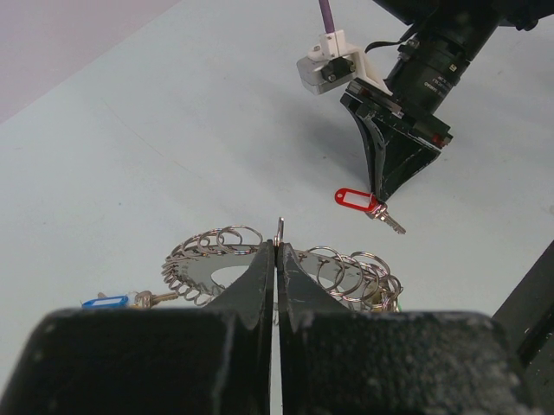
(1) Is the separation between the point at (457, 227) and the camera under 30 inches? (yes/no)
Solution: Yes
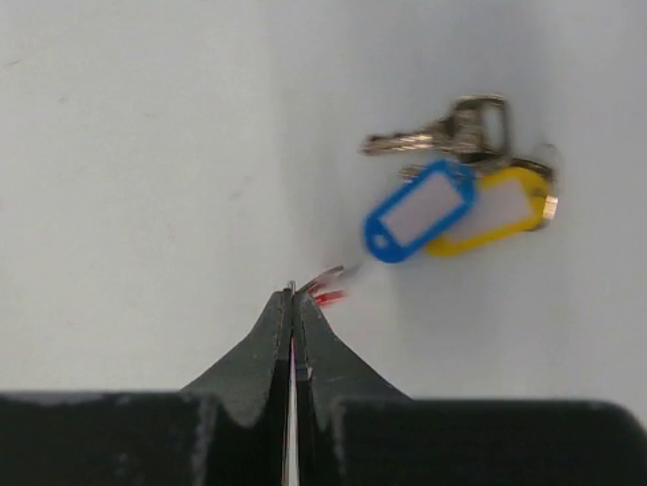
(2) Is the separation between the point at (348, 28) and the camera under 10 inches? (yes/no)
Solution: Yes
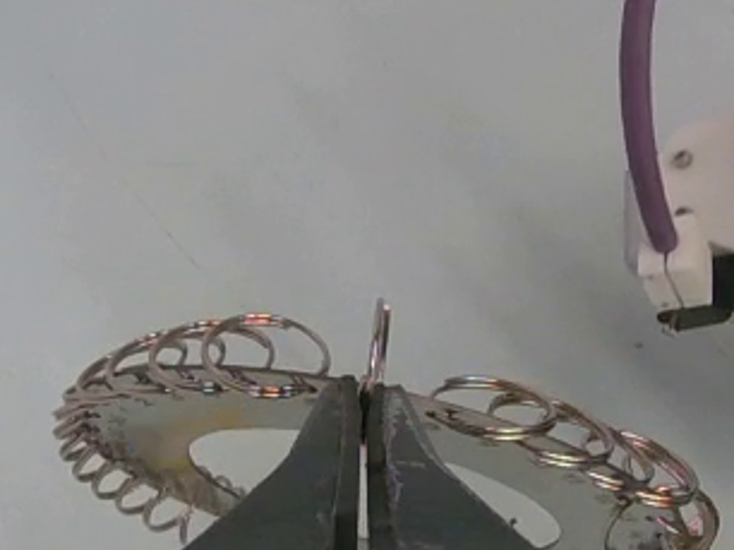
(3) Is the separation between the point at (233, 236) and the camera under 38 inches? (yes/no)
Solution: Yes
